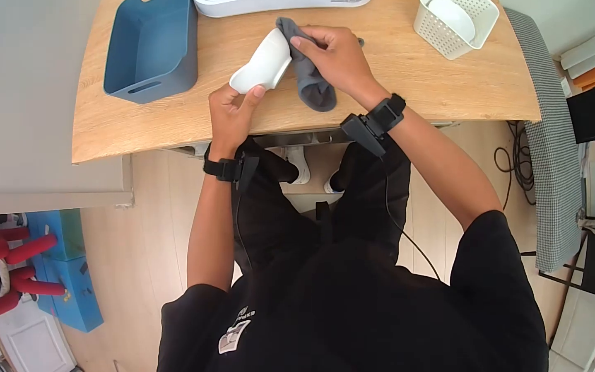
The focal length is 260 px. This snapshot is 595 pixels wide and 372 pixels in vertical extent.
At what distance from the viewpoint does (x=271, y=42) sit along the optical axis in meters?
0.30

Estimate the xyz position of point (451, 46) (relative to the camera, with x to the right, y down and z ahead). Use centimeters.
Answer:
(30.4, -26.9, 37.6)

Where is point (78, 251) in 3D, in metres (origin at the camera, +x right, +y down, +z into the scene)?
(-1.364, 0.428, 1.114)

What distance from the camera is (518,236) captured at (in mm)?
1171

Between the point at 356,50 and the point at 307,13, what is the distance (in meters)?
0.22

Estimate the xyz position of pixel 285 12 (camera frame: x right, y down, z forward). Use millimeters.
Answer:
(-25, -356, 437)

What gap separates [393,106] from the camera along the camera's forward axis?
0.955 ft

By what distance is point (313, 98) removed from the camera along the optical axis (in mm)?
384

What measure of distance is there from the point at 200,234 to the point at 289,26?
33.8 centimetres

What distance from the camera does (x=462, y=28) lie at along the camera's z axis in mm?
368

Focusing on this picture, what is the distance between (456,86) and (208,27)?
20.76 inches

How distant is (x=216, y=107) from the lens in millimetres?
352

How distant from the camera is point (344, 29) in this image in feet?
0.96

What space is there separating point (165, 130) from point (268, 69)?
0.813 ft

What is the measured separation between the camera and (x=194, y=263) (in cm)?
37.5

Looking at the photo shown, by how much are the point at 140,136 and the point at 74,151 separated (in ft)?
0.70

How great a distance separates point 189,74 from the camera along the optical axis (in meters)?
0.41
